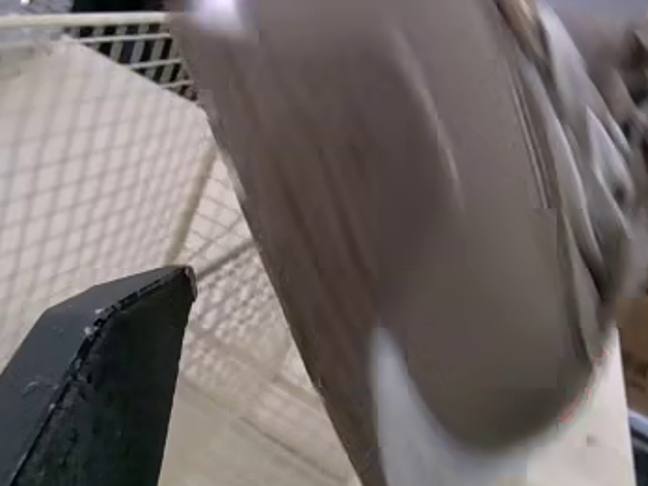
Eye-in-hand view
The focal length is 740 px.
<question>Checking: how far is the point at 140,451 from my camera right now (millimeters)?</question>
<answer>84 mm</answer>
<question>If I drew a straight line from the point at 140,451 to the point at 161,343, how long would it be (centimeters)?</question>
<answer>1.3 cm</answer>
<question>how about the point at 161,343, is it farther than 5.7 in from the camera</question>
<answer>No</answer>
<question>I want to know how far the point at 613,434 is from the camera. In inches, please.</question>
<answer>23.3 in</answer>
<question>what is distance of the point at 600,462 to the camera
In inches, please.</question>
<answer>21.7 in</answer>
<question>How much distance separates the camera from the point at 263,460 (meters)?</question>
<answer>0.415 m</answer>
